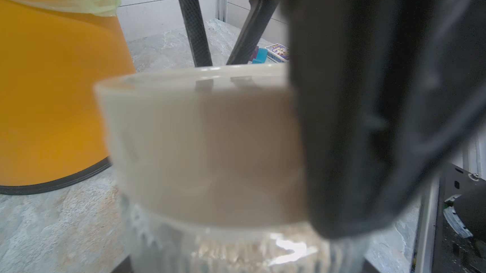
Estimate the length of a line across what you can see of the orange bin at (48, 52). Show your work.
Real size ~ 18.8 cm
Edges: (58, 12), (58, 188)
Apparent size = 188 - 12 = 176 px
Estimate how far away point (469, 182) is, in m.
0.264
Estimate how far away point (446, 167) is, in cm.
28.7
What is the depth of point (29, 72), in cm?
16.3
